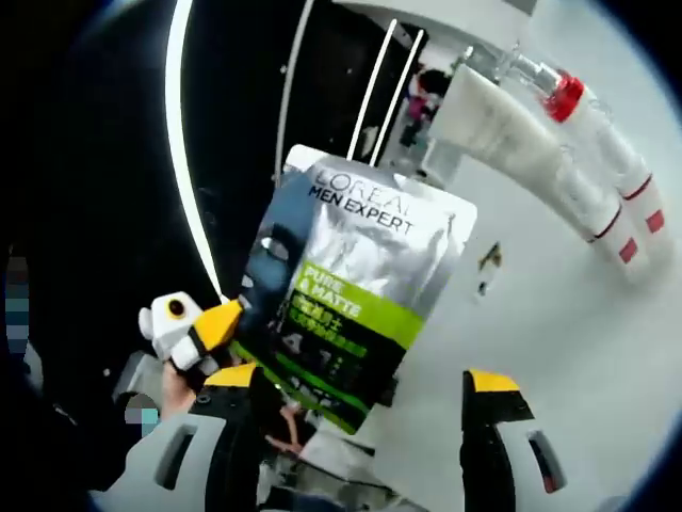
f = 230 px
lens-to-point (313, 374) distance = 12 cm
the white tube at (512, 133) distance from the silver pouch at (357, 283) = 13 cm
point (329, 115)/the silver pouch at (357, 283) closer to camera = The silver pouch at (357, 283)
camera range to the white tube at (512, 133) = 9 cm
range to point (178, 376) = 17 cm
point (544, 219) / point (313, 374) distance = 32 cm
